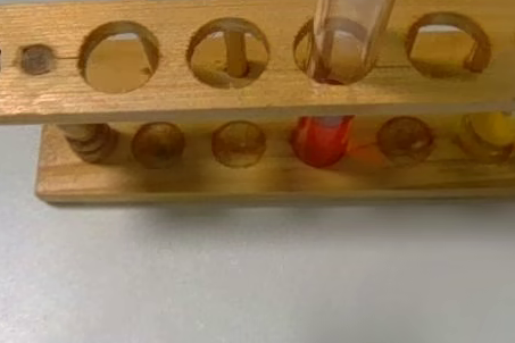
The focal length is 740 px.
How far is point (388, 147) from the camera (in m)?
0.27
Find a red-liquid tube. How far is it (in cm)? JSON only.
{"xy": [323, 133], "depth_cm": 24.1}
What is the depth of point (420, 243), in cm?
26.0
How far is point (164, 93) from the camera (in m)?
0.20
